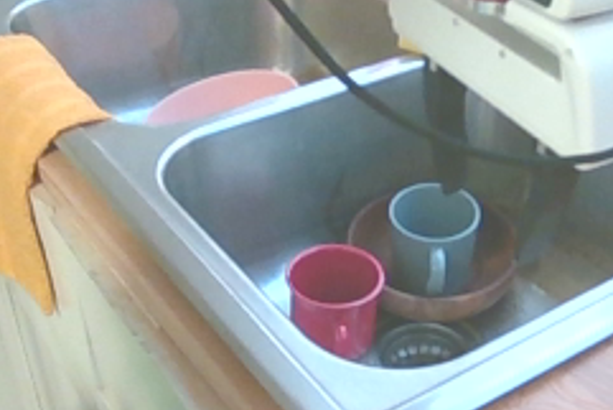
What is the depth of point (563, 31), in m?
0.47
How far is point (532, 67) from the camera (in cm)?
51.0
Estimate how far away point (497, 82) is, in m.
0.54
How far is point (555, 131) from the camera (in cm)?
50.9
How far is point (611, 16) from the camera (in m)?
0.47
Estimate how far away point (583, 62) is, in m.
0.46
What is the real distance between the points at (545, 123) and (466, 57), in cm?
7.3
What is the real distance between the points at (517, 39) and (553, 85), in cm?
3.6
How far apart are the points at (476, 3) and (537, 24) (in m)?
0.07
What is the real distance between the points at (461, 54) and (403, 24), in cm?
6.5
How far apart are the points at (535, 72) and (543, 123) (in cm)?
2.7
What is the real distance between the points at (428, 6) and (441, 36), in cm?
2.0
